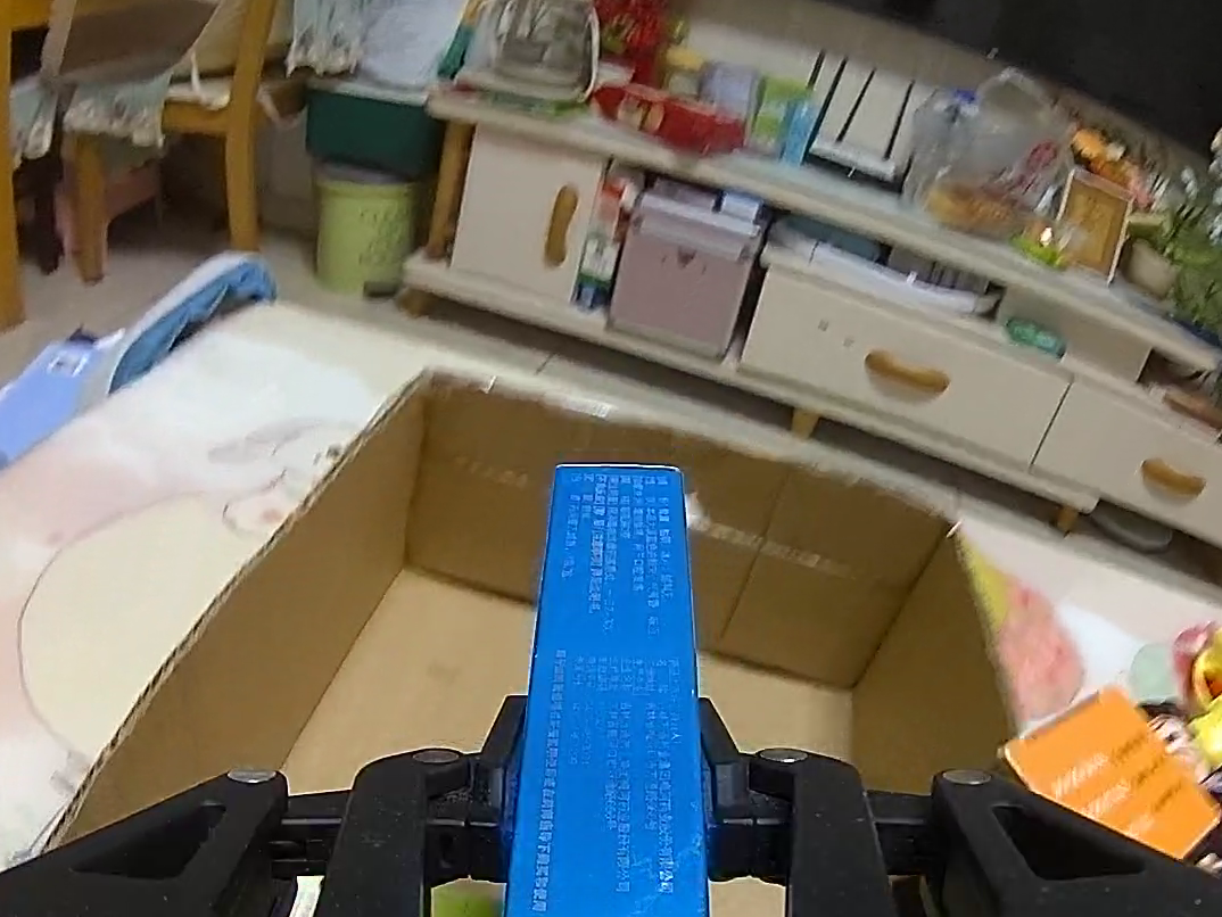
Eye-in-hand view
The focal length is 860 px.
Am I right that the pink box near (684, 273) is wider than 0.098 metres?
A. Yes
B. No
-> A. Yes
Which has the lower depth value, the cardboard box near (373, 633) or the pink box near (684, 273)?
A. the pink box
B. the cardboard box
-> B. the cardboard box
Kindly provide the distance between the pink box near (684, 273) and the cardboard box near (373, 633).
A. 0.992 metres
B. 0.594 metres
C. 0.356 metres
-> A. 0.992 metres
